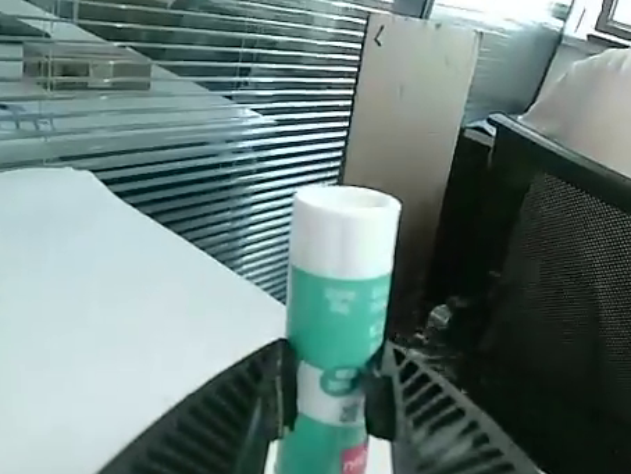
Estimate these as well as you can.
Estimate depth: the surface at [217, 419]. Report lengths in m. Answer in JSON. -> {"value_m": 0.102}
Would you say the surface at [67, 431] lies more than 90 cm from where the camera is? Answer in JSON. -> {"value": false}
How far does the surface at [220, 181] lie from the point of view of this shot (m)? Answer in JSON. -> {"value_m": 1.038}
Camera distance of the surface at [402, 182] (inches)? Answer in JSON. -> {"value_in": 50.7}
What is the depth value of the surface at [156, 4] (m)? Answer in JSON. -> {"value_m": 0.832}
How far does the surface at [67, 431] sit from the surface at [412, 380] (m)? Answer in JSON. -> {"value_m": 0.367}
